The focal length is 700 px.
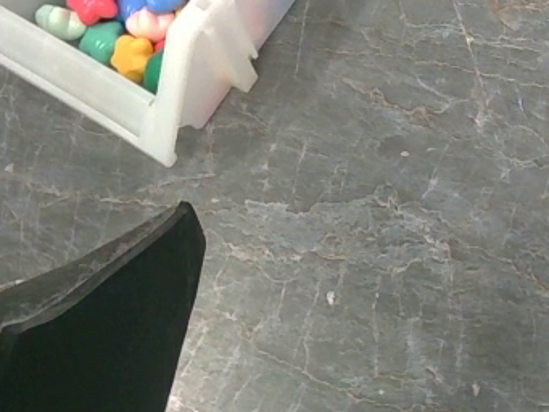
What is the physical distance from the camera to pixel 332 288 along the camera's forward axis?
0.31 meters

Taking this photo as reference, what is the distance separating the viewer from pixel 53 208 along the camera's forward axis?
13.81 inches

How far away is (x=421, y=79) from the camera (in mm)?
332

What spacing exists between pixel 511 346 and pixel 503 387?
17 millimetres

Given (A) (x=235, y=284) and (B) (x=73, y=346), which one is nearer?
(B) (x=73, y=346)

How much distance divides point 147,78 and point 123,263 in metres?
0.23

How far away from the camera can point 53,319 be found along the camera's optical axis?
0.10m

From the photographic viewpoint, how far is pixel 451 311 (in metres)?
0.30

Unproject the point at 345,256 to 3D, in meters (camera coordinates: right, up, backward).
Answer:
(0.033, -0.023, -0.316)

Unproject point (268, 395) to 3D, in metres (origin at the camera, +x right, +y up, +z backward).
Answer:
(-0.001, -0.079, -0.307)

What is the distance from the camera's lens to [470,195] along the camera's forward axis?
1.021 ft

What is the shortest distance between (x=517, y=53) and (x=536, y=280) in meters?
0.11

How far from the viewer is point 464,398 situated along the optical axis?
290 millimetres

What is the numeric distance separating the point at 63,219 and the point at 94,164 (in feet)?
0.09

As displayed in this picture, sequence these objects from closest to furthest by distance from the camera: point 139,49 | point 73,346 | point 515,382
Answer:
1. point 73,346
2. point 515,382
3. point 139,49

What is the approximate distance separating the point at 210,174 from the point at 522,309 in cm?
15.6

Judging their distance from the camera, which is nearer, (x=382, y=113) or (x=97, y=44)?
(x=382, y=113)

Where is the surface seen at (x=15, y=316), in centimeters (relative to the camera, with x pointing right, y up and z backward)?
(-3.1, -1.3, -9.5)

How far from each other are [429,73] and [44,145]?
19.0 centimetres

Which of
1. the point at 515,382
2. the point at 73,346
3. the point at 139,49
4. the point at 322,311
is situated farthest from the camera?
the point at 139,49

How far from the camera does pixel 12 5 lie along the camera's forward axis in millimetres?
344

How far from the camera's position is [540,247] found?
29.9cm

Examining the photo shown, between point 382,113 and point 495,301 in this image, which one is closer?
point 495,301
